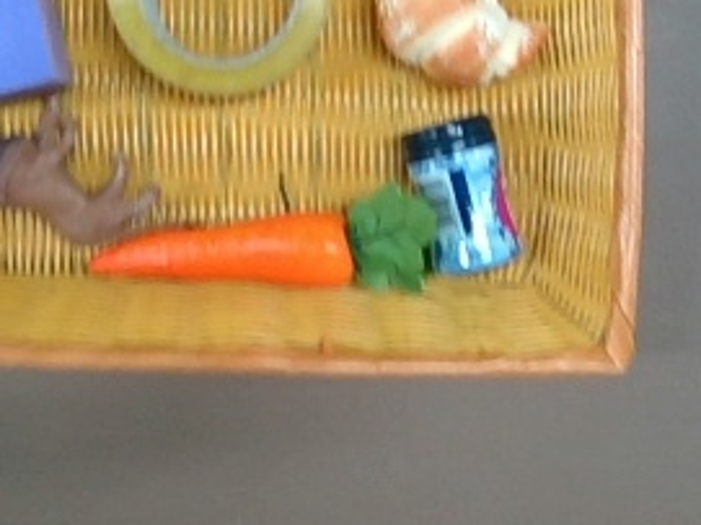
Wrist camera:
Prompt: Depth reading at pixel 598,376 in centimetres? Write numbers in words.
Response: fifty-seven centimetres

Prompt: quick q: pixel 371,332 under 100 centimetres from the cam?
Response: yes

Prompt: Give me the range from the camera to pixel 441,120. [centimetres] Write numbers in words.
Response: fifty-five centimetres

Prompt: does the camera sit more than 100 centimetres from pixel 425,86
Response: no

Prompt: Find the real distance, not the image one, between pixel 441,120 and pixel 197,386. [centimetres] Write numbers in words.
Response: twenty centimetres

